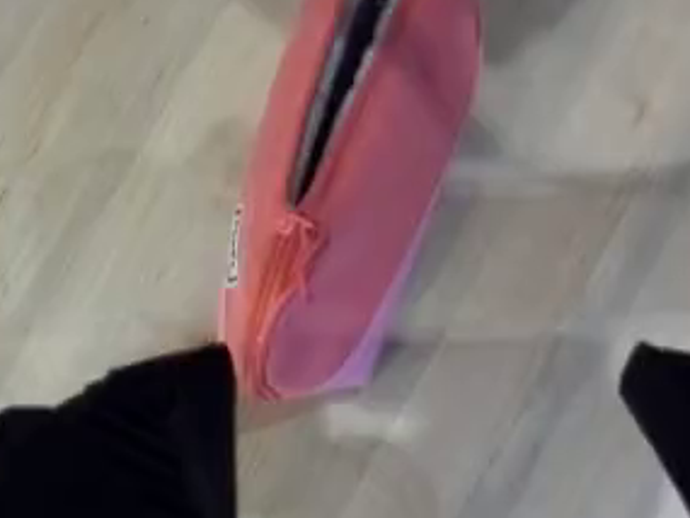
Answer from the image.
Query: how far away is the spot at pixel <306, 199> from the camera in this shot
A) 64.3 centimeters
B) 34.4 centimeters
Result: B)
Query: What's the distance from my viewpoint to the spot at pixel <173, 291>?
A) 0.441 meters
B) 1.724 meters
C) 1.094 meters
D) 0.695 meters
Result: A)
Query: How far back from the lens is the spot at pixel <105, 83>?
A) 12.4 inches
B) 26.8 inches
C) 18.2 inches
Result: C)
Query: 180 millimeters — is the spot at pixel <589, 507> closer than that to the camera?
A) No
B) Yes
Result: A)
